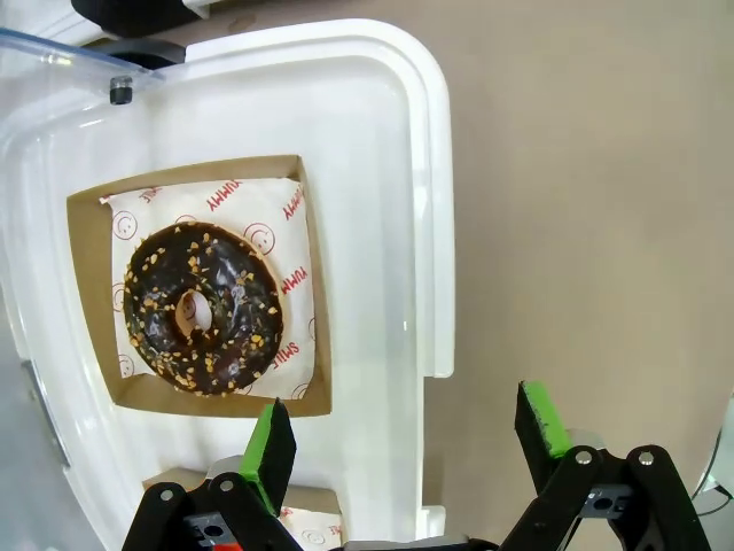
Seen from the camera, the surface at <299, 473> lies at a depth of 10.1 in.
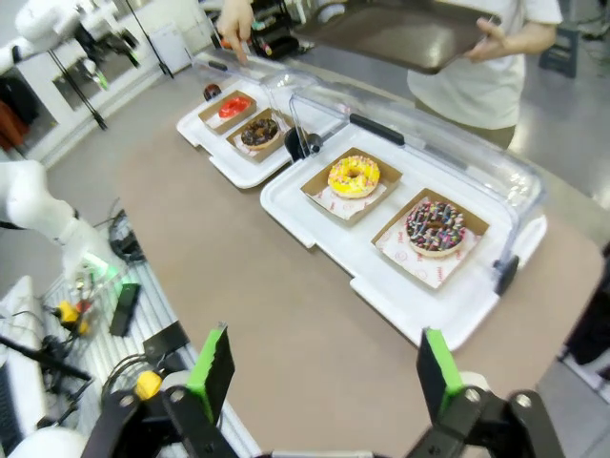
Seen from the camera, the surface at <262, 48> lies at a depth of 114.7 in.
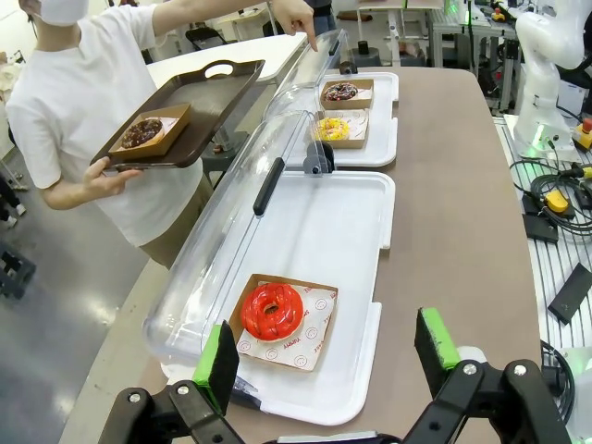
Seen from the camera, the surface at <104, 296> lies at a depth of 70.4 in.
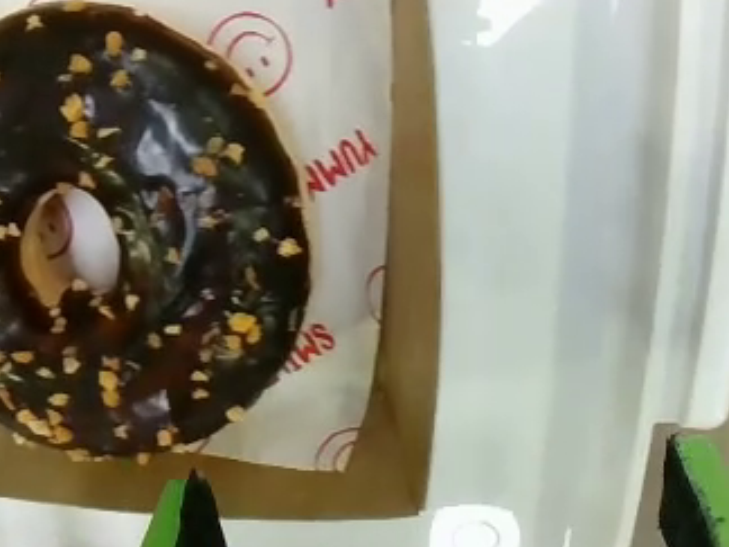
Seen from the camera, the surface at <203, 192> lies at a depth of 5.6 in.
